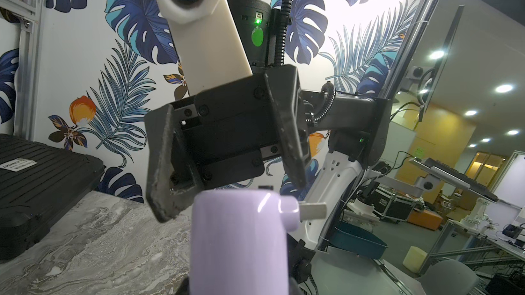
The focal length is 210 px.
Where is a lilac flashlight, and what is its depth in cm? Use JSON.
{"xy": [237, 270], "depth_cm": 6.6}
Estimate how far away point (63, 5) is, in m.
0.560
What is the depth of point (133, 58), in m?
0.603
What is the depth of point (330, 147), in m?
0.452
